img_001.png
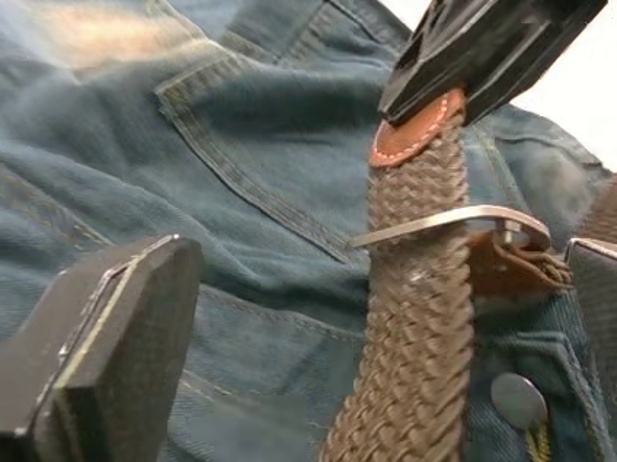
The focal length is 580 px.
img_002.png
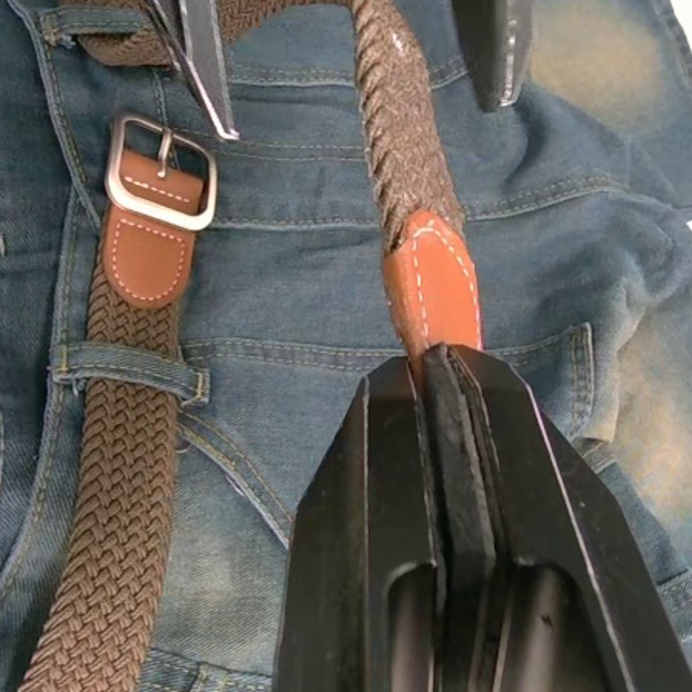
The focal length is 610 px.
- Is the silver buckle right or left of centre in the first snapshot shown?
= right
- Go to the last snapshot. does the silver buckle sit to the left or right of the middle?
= left
